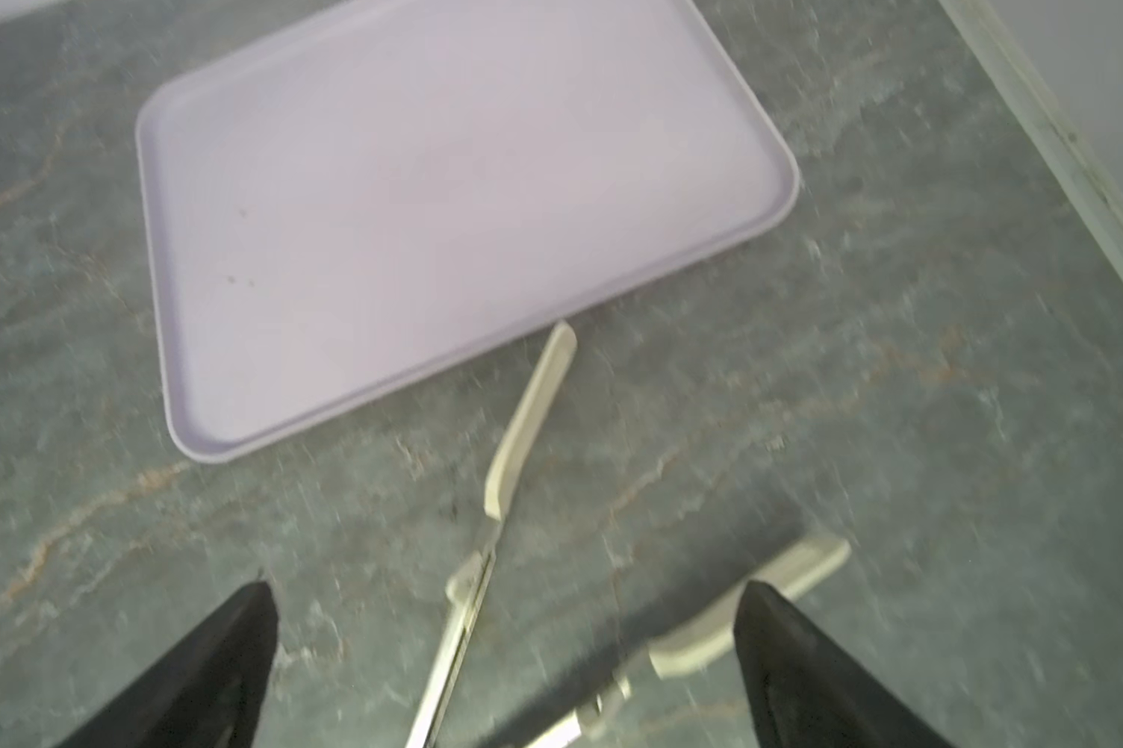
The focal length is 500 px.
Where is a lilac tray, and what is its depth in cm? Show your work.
Pixel: (499, 140)
Edges: (154, 287), (719, 45)
Apparent span = sqrt((719 - 154)**2 + (287 - 45)**2) = 615 px
True span ~ 39.0 cm
Distance = focal length * true span / apparent span = 500 * 39.0 / 615 = 31.7 cm
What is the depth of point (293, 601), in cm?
26.2
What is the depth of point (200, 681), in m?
0.075
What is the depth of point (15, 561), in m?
0.292
